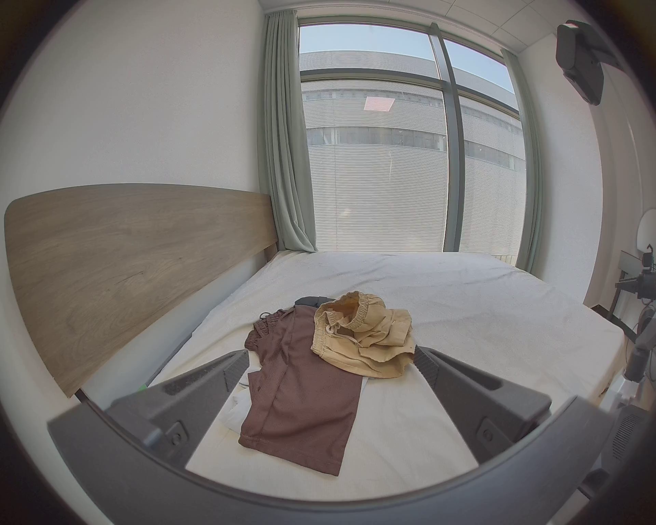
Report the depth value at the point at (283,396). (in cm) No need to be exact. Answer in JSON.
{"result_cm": 28}
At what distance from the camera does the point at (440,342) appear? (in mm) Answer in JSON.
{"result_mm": 443}
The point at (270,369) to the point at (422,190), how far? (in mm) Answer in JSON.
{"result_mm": 1719}
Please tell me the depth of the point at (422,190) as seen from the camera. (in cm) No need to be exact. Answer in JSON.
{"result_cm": 143}
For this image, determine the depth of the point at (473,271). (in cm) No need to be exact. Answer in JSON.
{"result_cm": 95}
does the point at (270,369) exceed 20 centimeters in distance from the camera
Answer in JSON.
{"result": true}
